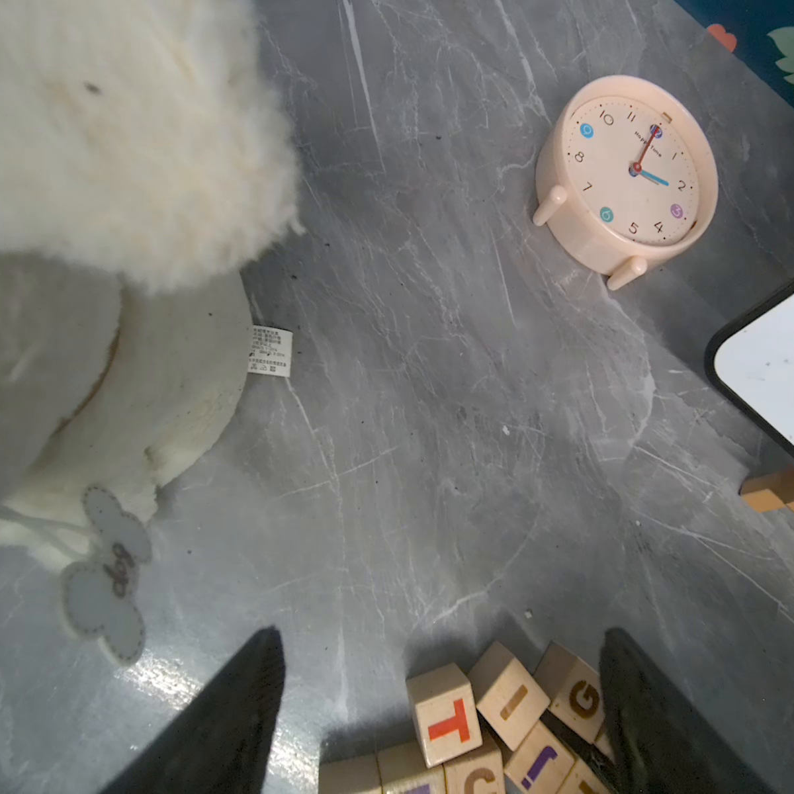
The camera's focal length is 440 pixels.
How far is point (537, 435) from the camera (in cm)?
28.8
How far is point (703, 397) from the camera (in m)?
0.33
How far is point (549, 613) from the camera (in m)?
0.27
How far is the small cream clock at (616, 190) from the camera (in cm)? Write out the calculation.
Real size: about 13.0 cm
Edge pixels: (566, 249), (685, 109)
Apparent size = sqrt((685 - 566)^2 + (249 - 109)^2) = 184 px
Distance from the camera = focal length * real size / apparent size = 440 * 13.0 / 184 = 31.1 cm
